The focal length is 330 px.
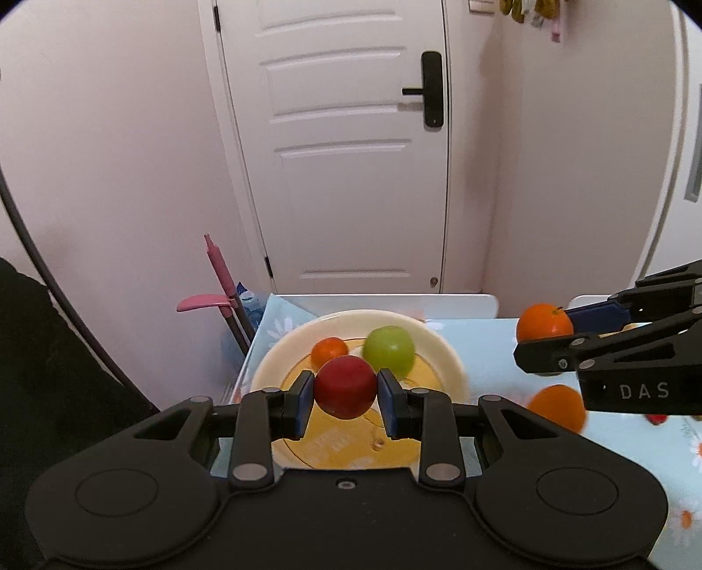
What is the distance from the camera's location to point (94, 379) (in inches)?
15.95

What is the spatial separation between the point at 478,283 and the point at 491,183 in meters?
0.480

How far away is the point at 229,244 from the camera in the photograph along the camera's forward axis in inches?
46.98

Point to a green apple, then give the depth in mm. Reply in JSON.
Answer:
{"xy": [389, 350], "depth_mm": 299}

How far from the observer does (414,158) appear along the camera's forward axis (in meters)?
1.061

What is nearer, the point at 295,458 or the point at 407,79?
the point at 295,458

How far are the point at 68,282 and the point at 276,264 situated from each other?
3.260 ft

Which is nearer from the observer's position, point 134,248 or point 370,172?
point 134,248

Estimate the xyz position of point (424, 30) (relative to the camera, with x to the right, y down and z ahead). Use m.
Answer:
(0.250, -0.878, 0.753)

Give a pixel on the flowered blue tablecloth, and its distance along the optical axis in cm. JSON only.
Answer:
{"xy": [491, 342], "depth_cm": 34.7}

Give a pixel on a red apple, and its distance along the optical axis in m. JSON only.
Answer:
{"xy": [345, 385], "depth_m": 0.142}

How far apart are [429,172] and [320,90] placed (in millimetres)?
482

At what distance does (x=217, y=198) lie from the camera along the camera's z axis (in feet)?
3.536

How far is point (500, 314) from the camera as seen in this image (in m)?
1.151

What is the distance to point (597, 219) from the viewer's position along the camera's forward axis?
47.9cm

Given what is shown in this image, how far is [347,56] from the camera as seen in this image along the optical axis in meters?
0.847

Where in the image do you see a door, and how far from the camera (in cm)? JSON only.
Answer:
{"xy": [347, 144], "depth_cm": 105.7}

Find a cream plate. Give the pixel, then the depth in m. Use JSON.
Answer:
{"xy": [443, 351], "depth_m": 0.311}

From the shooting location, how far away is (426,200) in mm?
1161

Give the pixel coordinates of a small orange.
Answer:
(328,350)

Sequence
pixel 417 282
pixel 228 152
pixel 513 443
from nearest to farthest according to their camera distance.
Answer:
1. pixel 513 443
2. pixel 228 152
3. pixel 417 282

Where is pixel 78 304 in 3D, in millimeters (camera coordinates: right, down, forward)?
(-546, 1, 500)

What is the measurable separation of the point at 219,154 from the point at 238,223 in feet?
0.983
